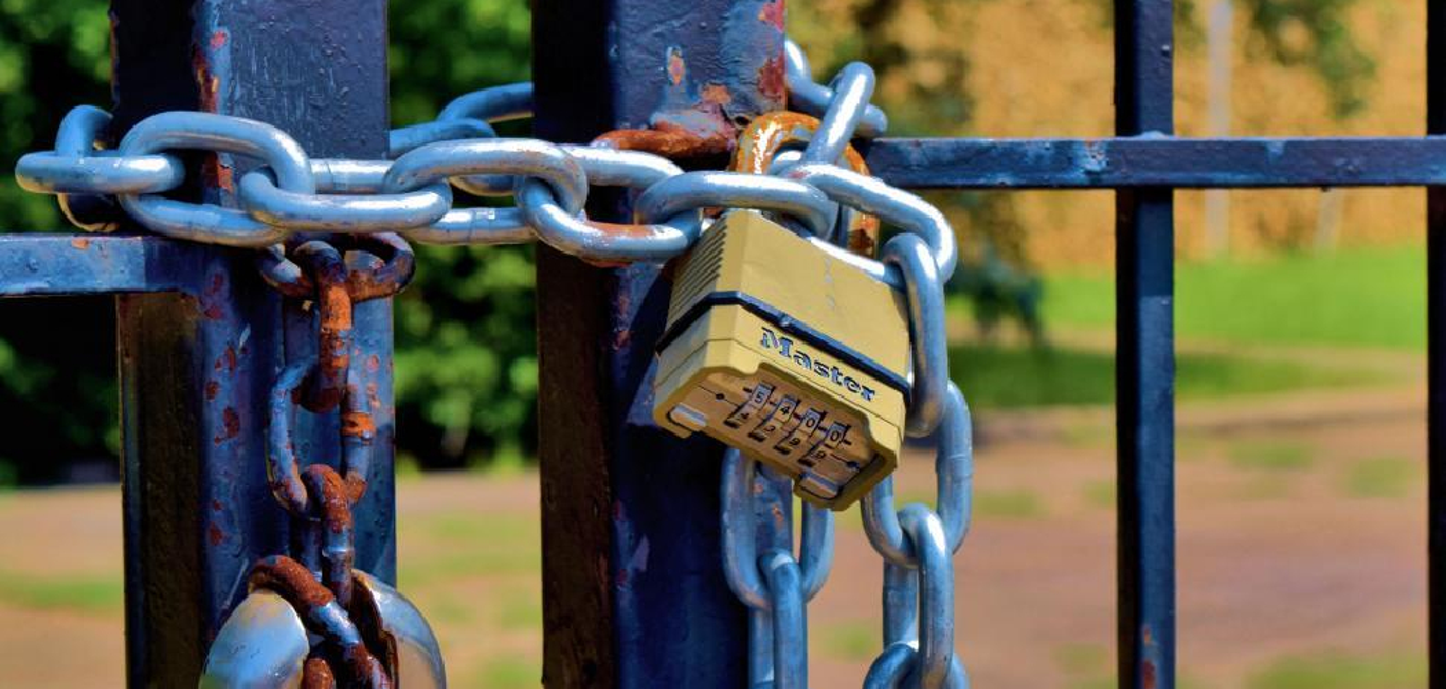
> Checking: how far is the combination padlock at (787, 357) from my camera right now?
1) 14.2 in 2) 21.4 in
2
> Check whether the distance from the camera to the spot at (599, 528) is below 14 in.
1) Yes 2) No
2
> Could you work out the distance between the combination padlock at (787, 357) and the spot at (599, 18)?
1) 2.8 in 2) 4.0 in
2
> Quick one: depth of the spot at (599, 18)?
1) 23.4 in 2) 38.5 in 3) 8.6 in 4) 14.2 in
1
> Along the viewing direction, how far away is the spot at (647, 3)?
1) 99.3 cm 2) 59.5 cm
2
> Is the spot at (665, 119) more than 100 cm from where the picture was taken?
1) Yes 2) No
2
